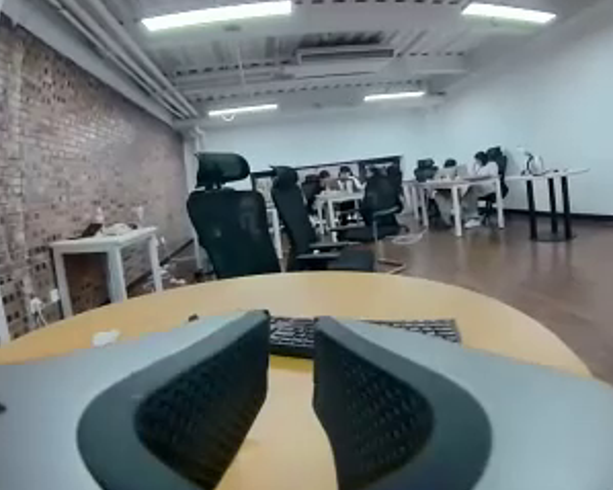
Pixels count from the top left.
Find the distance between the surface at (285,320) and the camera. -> About 0.59 m.
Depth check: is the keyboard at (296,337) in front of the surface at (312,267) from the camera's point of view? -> Yes.
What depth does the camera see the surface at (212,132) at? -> About 4.47 m.
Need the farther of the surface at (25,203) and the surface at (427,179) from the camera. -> The surface at (427,179).
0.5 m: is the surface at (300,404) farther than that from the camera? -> No.
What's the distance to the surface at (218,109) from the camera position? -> About 4.39 m.
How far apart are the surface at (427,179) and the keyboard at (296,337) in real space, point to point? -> About 4.58 m.
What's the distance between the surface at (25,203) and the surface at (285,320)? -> About 2.15 m.
